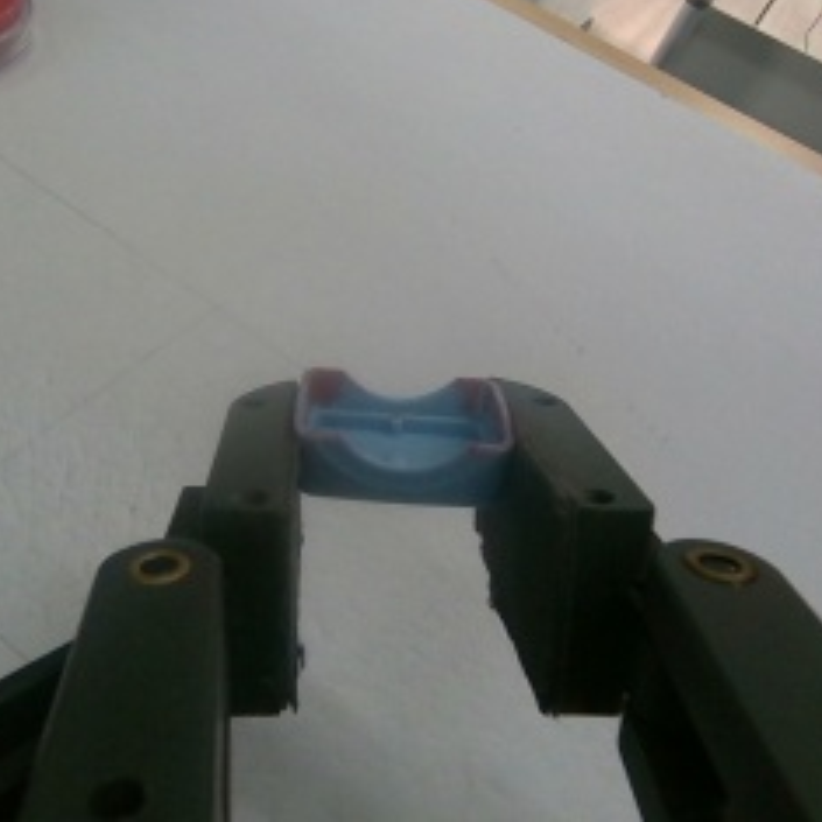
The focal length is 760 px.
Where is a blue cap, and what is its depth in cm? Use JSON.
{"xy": [397, 442], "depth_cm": 8.9}
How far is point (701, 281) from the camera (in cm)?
27.0
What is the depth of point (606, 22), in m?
2.46
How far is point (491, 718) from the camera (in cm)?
14.0
